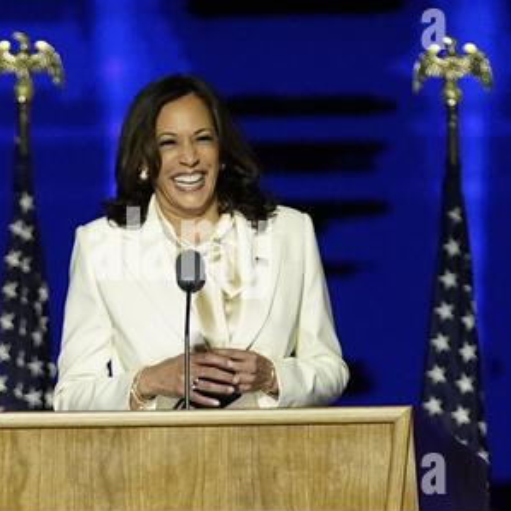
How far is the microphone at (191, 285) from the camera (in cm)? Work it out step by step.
Edges: (190, 248), (190, 406)
Real size across the line of sight ≈ 25.2 cm
Size in the image = 406 - 248 = 158 px
Focal length ≈ 3830 px
Depth = focal length · real size / size in the image = 3830 · 25.2 / 158 = 610.9 cm
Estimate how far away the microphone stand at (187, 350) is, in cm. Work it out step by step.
Edges: (187, 292), (186, 409)
Real size across the line of sight ≈ 18.8 cm
Size in the image = √((187 - 186)² + (409 - 292)²) = 117 px
Depth = focal length · real size / size in the image = 3830 · 18.8 / 117 = 615.4 cm
